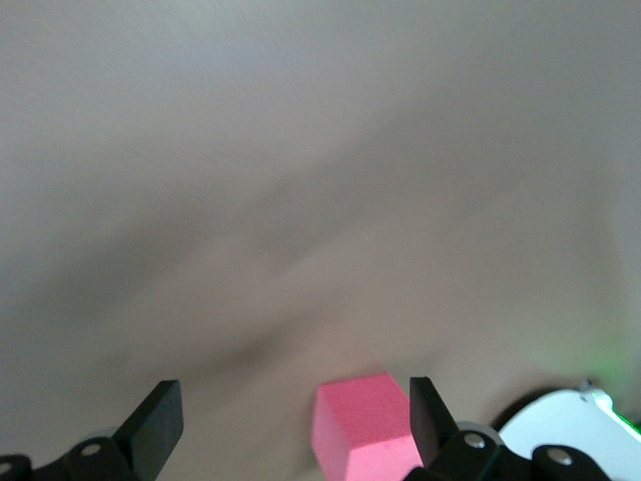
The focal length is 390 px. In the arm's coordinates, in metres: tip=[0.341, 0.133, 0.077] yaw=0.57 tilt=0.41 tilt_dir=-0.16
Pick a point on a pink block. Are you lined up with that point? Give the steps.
Pink block: pixel (362, 435)
Spot straight below the gripper: (261, 293)
Offset right in the image ≈ 0.049 m
Offset up in the image ≈ -0.090 m
Image right, in the arm's axes = (cos(yaw), sin(yaw)) = (cos(0.57), sin(0.57)) = (0.842, 0.540)
Image up, in the arm's axes = (-sin(yaw), cos(yaw)) = (-0.540, 0.842)
Move = offset right × image right + offset up × image up = 0.049 × (0.842, 0.540) + (-0.090) × (-0.540, 0.842) = (0.090, -0.049) m
Goal = tip + move = (0.341, 0.133) + (0.090, -0.049) = (0.431, 0.084) m
Distance to move = √(0.090² + (-0.049)²) = 0.102 m
Lined up (within 0.02 m)? 0.102 ≥ 0.02, so no
